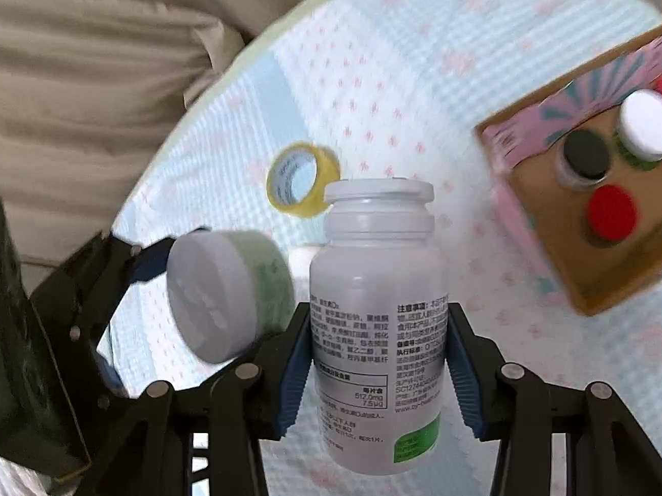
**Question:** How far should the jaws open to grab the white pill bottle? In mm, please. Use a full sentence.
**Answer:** The span of the white pill bottle from edge to edge is 46 mm.

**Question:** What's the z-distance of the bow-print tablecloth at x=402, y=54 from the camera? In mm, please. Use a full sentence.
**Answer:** The camera sees the bow-print tablecloth at a depth of 392 mm.

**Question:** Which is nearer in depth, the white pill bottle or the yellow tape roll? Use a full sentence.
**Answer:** Of the two, the white pill bottle and the yellow tape roll, the one nearest the camera is the white pill bottle.

